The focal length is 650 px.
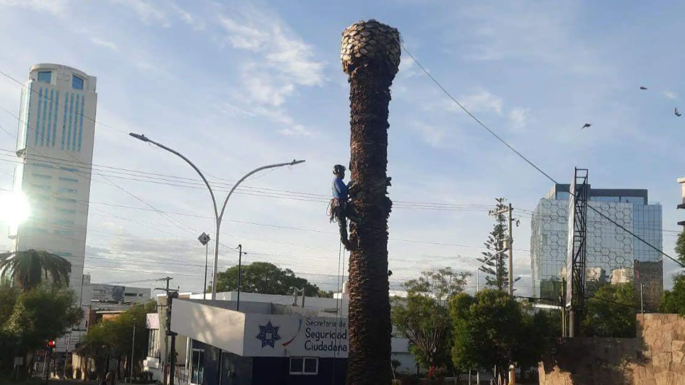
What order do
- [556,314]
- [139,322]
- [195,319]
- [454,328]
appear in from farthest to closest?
[139,322] → [556,314] → [454,328] → [195,319]

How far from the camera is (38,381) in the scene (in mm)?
40375

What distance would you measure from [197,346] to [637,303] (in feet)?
126

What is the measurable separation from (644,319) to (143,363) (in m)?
48.3

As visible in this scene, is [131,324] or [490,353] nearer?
[490,353]

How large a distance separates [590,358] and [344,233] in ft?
54.7

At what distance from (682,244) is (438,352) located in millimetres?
24513

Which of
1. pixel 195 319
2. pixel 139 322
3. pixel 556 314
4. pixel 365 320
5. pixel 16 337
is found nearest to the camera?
pixel 365 320

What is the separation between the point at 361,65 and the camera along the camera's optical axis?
14086 mm

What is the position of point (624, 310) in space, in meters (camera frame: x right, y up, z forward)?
(21.08, -8.80, 48.72)

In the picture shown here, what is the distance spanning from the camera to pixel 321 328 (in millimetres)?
23078

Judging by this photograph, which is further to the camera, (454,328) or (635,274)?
(635,274)

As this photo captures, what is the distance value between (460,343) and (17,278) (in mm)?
33532

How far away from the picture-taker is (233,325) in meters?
22.6

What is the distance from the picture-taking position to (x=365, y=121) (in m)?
13.8

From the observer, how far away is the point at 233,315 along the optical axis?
74.5 feet

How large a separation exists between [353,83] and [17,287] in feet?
138

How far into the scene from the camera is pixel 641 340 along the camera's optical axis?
23234 mm

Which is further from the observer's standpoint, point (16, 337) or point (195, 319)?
point (16, 337)

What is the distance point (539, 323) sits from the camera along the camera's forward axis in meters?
31.1

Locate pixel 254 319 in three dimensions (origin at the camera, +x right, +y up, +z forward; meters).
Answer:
(-2.90, -4.20, 21.55)

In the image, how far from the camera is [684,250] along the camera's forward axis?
19.3 meters

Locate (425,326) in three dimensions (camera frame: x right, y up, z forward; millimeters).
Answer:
(5329, -8612, 41812)
